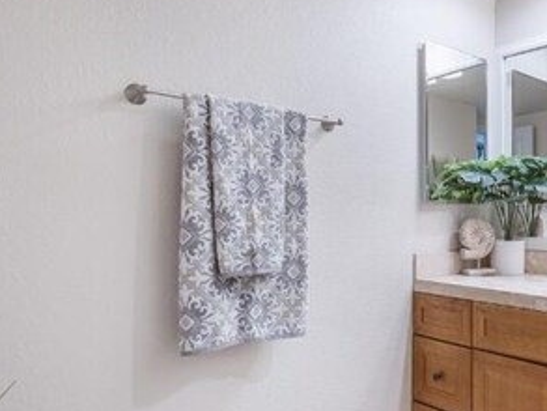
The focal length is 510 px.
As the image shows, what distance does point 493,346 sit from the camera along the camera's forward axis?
1.57m

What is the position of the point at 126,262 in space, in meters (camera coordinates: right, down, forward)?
(-0.36, 0.15, 1.46)

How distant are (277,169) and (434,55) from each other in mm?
927

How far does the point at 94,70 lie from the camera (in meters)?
1.43

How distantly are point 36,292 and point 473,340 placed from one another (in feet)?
4.25

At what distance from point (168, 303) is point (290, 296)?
0.34m

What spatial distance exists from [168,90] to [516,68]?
1572mm

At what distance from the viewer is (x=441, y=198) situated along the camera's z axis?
197 centimetres

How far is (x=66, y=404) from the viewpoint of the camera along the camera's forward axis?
4.57ft

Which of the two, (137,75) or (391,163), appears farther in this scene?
(391,163)

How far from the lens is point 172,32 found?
1.53 meters

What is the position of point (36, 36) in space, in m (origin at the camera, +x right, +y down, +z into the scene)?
(-0.53, -0.40, 1.38)

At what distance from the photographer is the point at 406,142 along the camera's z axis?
1931 mm

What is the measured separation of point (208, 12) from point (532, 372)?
1.47 metres

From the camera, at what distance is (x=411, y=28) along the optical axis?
6.43 feet

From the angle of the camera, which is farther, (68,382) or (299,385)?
(299,385)

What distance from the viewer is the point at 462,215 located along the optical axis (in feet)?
6.91

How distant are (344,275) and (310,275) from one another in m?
0.14

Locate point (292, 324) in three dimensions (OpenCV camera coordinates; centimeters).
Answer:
(7, 36, 157)

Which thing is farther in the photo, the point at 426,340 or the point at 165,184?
the point at 426,340

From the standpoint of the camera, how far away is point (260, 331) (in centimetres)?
152
